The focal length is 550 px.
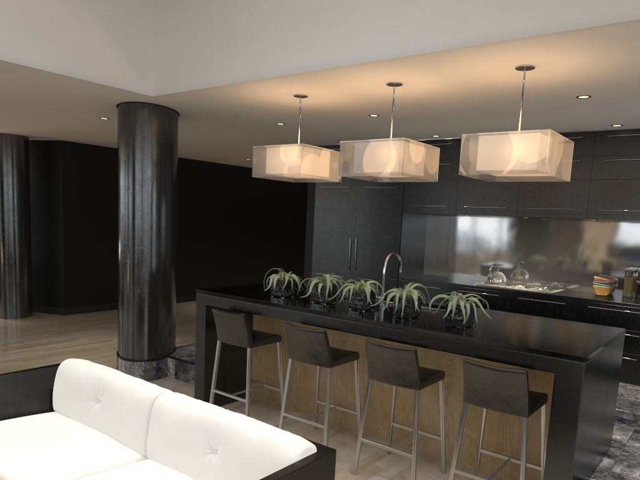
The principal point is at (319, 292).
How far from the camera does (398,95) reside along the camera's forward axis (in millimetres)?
4447

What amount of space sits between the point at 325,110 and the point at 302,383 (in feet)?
8.39

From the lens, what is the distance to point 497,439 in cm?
381

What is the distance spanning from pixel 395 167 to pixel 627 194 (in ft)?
9.77

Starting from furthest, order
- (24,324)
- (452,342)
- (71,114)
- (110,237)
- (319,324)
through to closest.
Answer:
1. (110,237)
2. (24,324)
3. (71,114)
4. (319,324)
5. (452,342)

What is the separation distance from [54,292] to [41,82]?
498 centimetres

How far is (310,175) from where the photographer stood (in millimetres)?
4423

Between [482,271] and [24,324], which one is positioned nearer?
[482,271]

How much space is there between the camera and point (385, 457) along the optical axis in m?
4.06

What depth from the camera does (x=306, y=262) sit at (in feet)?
26.3

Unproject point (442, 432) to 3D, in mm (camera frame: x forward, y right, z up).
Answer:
(3812, 848, -967)

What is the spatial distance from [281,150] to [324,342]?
165 centimetres

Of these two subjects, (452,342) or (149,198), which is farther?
(149,198)

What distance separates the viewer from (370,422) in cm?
445

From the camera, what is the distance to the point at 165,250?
220 inches

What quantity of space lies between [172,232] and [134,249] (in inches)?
17.9

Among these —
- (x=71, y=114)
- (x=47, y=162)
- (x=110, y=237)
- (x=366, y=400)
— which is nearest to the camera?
(x=366, y=400)

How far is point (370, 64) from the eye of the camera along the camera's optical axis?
11.9 feet

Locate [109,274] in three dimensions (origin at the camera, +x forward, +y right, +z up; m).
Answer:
(9.39, -3.58, 0.31)

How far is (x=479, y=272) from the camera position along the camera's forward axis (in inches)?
281

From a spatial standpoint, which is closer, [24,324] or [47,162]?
[24,324]

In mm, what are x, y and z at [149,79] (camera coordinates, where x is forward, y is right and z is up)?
(4897, -1517, 1892)

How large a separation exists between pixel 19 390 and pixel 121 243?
252 centimetres
